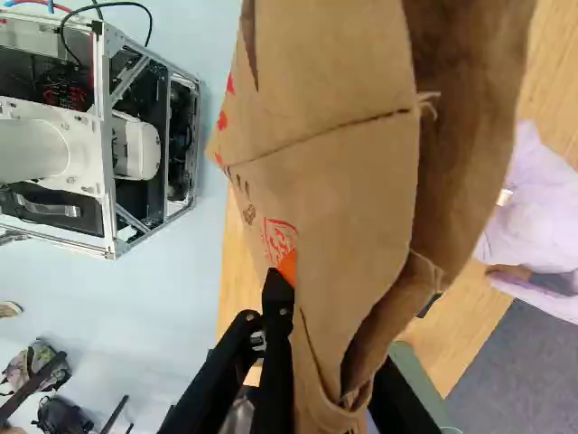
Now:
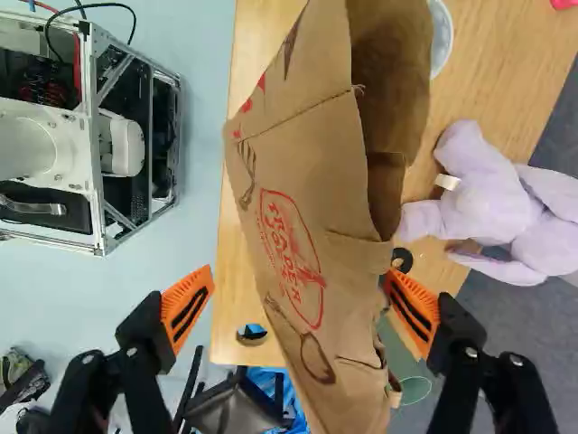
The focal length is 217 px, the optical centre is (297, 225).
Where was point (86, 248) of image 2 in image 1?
[97, 250]
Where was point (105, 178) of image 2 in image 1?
[119, 181]
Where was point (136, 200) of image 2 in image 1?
[152, 203]
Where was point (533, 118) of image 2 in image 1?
out of view
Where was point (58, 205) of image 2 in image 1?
[73, 207]
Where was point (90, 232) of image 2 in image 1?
[102, 235]
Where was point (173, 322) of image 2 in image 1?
moved
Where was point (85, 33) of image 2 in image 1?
[97, 33]
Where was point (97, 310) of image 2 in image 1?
[116, 307]
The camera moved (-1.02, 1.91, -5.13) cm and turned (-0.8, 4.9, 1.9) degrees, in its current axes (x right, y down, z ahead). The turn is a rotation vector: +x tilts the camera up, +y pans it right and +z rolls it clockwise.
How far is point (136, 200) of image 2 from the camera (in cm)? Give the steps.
In image 1: (152, 203)
Lens distortion: small
With the camera's turn undone = (152, 203) rotated by (0.8, -4.9, -1.9) degrees = (122, 204)
Shift in x = 122 - 136 = -14 px
Pixels from centre = 122 - 297 = -175 px
Depth = (focal length * move right - pixels from centre * move ahead) / shift = (217 * (-1.02) - (-175) * (-5.13)) / (-14) = (-221.34 - 897.75) / (-14) = -1119.09 / (-14) = 79.9 cm
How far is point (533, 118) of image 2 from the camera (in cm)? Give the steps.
In image 1: out of view, so can't triangulate
Estimated depth ~ 41.7 cm
